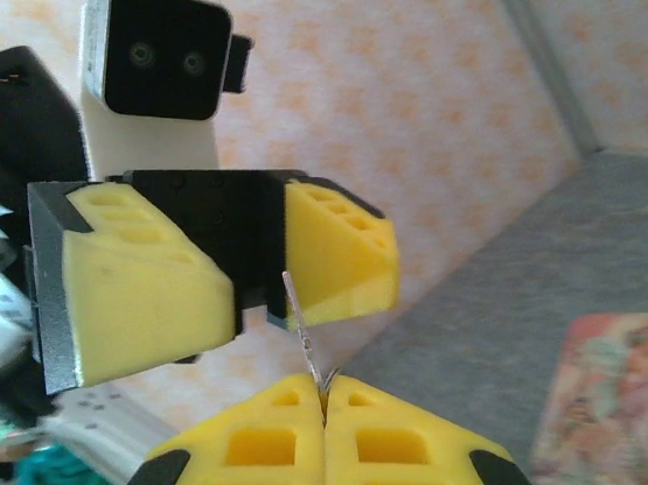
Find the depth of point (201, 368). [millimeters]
approx. 799 mm
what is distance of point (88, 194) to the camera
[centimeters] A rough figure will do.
approx. 13 cm
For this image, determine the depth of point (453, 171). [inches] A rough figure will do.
approx. 32 in
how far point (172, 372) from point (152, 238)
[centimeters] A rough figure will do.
approx. 74 cm
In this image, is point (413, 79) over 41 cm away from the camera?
yes
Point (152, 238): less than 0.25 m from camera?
yes
